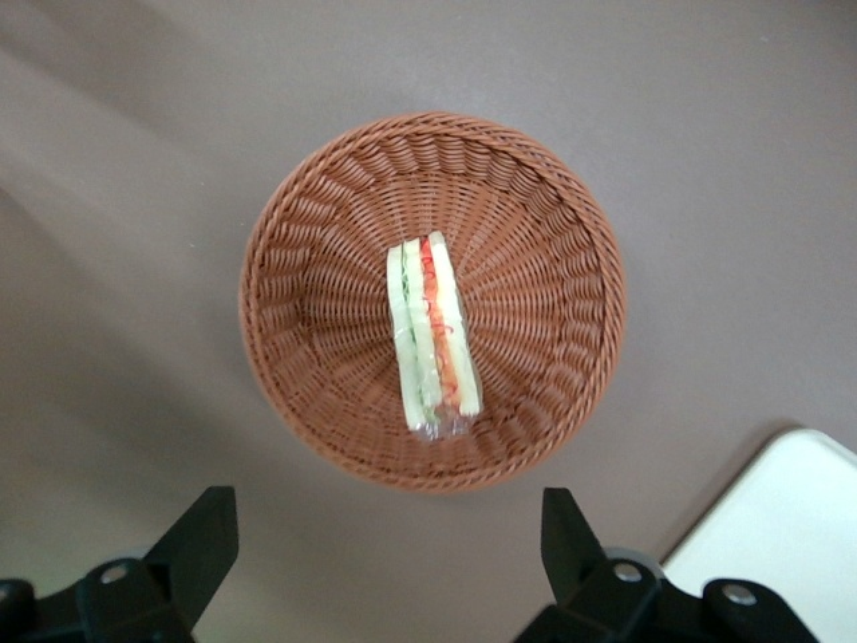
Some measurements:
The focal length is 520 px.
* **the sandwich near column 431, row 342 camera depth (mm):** 354
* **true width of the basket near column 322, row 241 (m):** 0.289
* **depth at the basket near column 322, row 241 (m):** 0.429
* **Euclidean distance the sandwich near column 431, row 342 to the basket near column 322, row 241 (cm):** 14.3
